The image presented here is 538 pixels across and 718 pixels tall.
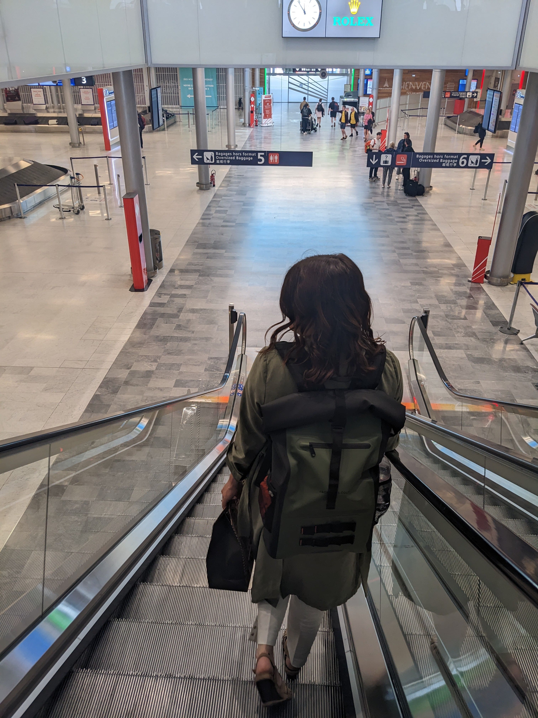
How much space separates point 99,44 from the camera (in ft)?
28.5

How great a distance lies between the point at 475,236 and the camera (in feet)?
50.2

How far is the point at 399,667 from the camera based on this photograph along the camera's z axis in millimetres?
2086

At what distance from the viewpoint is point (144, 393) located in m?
8.32

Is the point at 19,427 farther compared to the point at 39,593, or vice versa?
the point at 19,427

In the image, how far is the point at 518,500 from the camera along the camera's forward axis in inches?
100.0

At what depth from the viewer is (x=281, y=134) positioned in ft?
94.6

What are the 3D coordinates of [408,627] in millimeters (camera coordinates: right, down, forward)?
(516, 992, 2117)

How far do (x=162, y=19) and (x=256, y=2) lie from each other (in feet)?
5.76

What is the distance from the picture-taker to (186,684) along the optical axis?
220cm

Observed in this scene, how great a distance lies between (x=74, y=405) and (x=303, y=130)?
25370mm

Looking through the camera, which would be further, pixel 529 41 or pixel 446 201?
pixel 446 201

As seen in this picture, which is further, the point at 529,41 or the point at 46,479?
the point at 529,41

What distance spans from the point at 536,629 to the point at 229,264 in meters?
12.3

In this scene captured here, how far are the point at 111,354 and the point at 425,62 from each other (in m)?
7.61

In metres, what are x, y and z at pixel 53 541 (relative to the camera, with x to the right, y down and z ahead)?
(-0.92, 0.78, 2.45)

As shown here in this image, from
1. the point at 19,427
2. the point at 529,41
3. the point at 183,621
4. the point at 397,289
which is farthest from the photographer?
the point at 397,289

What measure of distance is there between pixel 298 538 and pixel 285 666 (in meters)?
0.85

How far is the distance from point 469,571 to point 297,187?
778 inches

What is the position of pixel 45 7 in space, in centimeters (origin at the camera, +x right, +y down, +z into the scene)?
(-266, -417, 679)

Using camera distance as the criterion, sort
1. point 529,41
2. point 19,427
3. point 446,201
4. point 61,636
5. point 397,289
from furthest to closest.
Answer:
point 446,201 > point 397,289 > point 529,41 > point 19,427 > point 61,636

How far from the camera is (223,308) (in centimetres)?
1104

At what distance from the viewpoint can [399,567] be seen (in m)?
2.46
